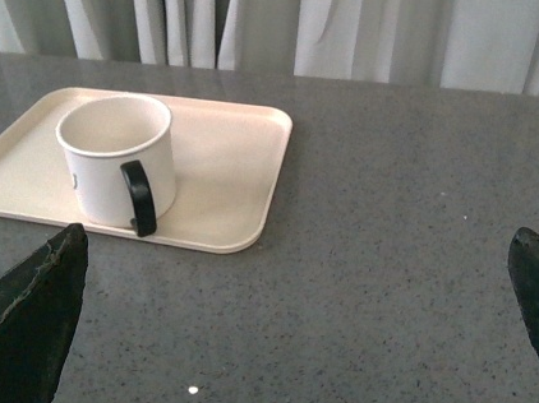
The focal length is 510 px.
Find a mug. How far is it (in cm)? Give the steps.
Position in the image: (116, 139)
Edges: (112, 97), (120, 226)
Apparent span = √((120 − 112)² + (226 − 97)²) = 129 px
Real span ≈ 11.9 cm
Distance from the camera = focal length × real span ÷ apparent span = 510 × 11.9 ÷ 129 = 47.0 cm
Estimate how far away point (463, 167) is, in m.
0.509
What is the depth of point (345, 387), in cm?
31.8
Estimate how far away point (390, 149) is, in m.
0.535
